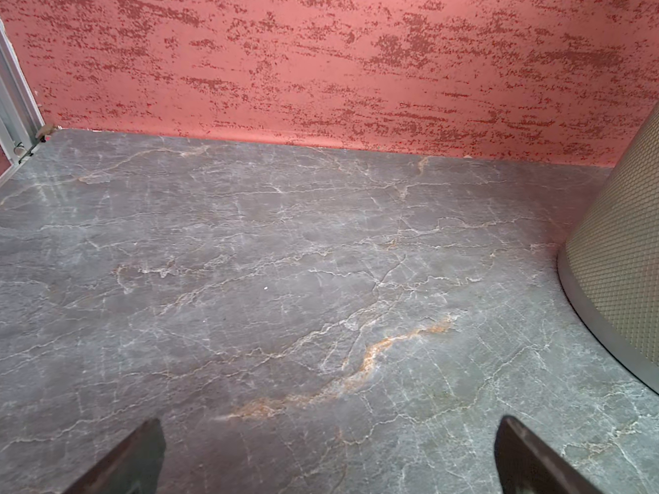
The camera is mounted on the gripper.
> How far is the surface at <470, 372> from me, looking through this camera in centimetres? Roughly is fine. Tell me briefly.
The surface at <470, 372> sits about 23 cm away.
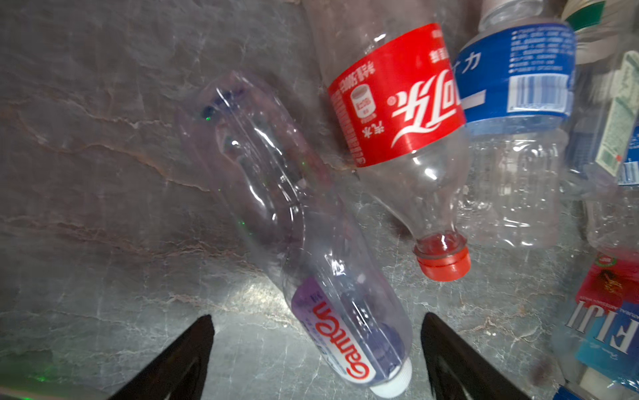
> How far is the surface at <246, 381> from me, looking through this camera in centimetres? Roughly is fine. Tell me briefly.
The surface at <246, 381> sits about 15 cm away.
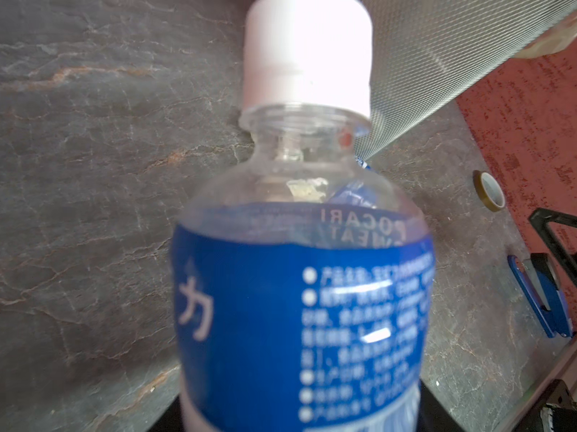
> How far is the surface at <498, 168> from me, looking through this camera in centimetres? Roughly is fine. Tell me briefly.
The surface at <498, 168> sits about 62 cm away.
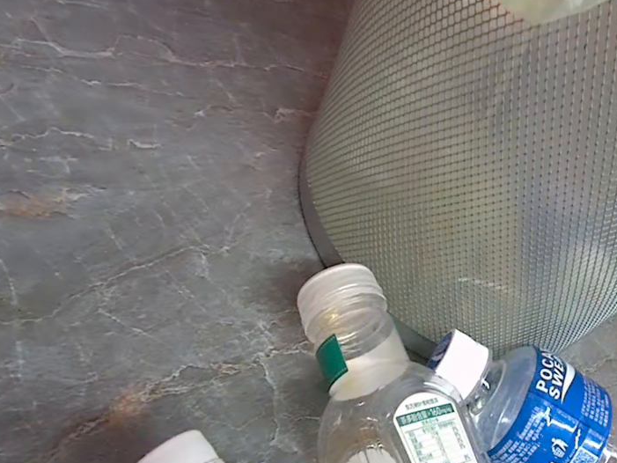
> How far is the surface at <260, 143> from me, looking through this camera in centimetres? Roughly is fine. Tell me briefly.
The surface at <260, 143> sits about 39 cm away.
